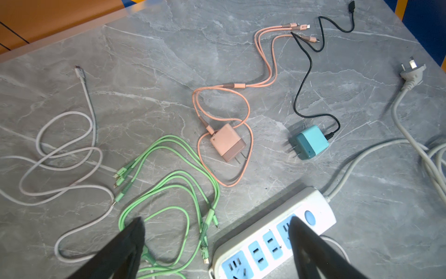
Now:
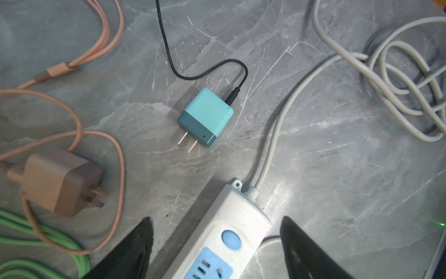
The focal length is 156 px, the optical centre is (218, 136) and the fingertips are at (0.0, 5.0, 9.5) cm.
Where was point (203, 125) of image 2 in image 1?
[310, 145]
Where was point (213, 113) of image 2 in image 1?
[317, 141]
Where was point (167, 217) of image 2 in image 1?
[265, 189]
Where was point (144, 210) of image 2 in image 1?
[254, 179]
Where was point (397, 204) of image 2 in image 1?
[429, 265]
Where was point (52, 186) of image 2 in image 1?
[229, 142]
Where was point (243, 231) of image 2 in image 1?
[318, 216]
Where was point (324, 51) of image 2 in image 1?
[394, 133]
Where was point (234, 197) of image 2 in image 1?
[318, 194]
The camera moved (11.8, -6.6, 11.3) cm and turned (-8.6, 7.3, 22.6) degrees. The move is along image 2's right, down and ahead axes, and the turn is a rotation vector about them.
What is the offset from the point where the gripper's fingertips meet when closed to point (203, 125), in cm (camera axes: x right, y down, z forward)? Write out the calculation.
In image 1: (310, 145)
Lens distortion: small
With the camera's turn undone = (310, 145) rotated by (8.6, -7.3, -22.6) degrees = (279, 91)
Disparity in x = 279 − 203 = 76 px
Pixels from centre = 279 − 218 = 61 px
Depth = (focal length × move right − pixels from centre × move ahead) ÷ disparity = (156 × 11.8 − 61 × 11.3) ÷ 76 = (1840.8 − 689.3) ÷ 76 = 1151.5 ÷ 76 = 15.2 cm
Right of the camera = (x − centre x) × depth ÷ focal length = (203 − 218) × 15.2 ÷ 156 = -1.5 cm
Down from the camera = (y − centre y) × depth ÷ focal length = (125 − 136) × 15.2 ÷ 156 = -1.1 cm
From the fingertips = (right, down, depth) − fingertips = (-1.5, -1.1, 15.2) − (0.0, 5.0, 9.5) = (-1.5, -6.1, 5.7) cm
Between the fingers? no
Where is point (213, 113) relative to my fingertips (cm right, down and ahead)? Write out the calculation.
In image 1: (317, 141)
Lens distortion: small
With the camera's turn undone = (317, 141) rotated by (8.6, -7.3, -22.6) degrees = (284, 85)
Disparity in x = 284 − 213 = 71 px
Pixels from centre = 284 − 218 = 66 px
Depth = (focal length × move right − pixels from centre × move ahead) ÷ disparity = (156 × 11.8 − 66 × 11.3) ÷ 71 = (1840.8 − 745.8) ÷ 71 = 1095 ÷ 71 = 15.4 cm
Right of the camera ≈ -0.5 cm
Down from the camera ≈ -2.1 cm
From the fingertips = (right, down, depth) − fingertips = (-0.5, -2.1, 15.4) − (0.0, 5.0, 9.5) = (-0.5, -7.1, 5.9) cm
Between the fingers? no
